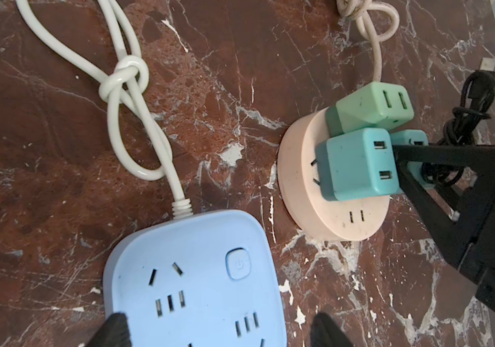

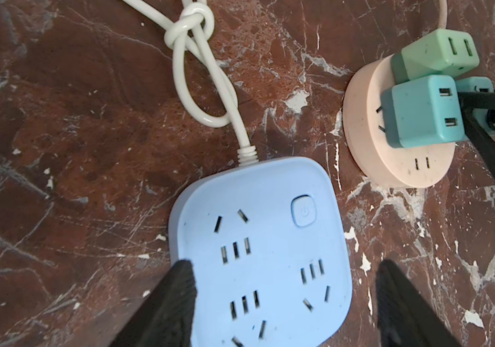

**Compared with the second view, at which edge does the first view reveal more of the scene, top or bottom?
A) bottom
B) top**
B

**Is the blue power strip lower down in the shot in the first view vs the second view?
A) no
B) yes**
B

